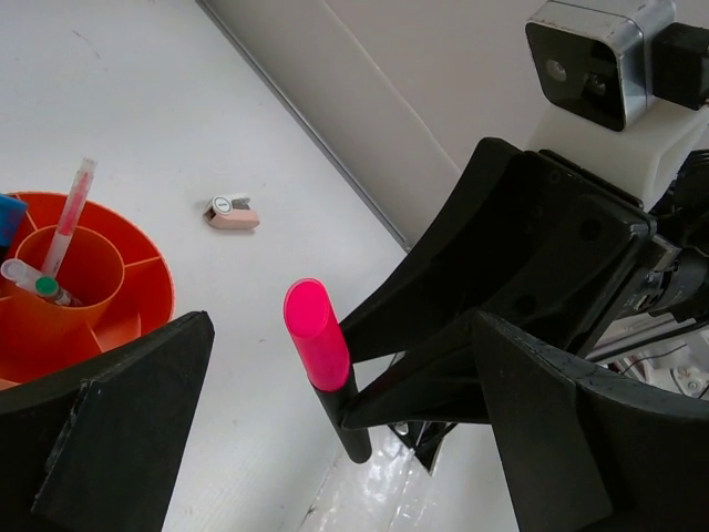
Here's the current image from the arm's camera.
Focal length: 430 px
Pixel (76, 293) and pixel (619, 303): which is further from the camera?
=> Pixel (76, 293)
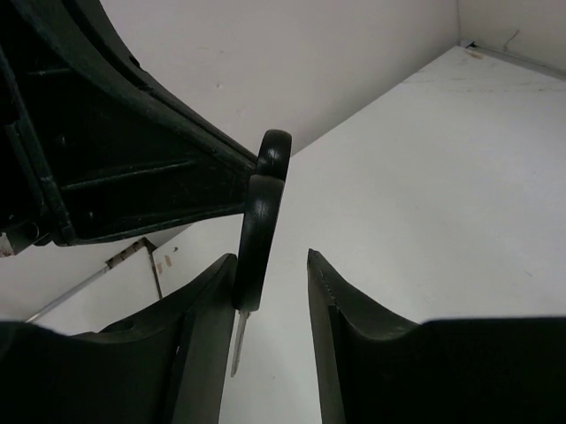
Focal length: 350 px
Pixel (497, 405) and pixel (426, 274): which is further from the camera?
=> Pixel (426, 274)
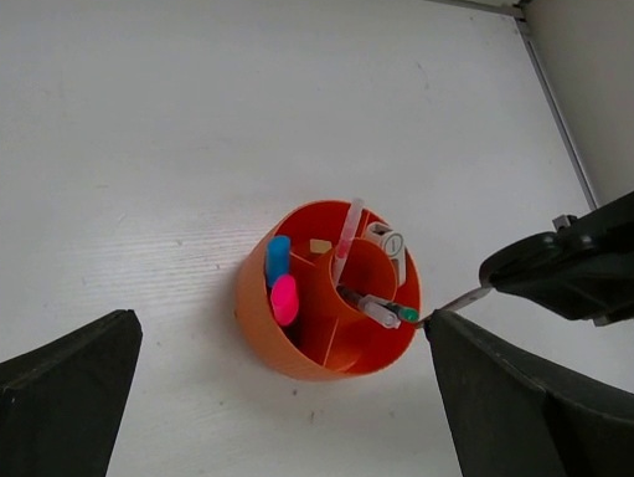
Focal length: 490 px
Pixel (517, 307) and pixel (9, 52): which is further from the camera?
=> Pixel (517, 307)
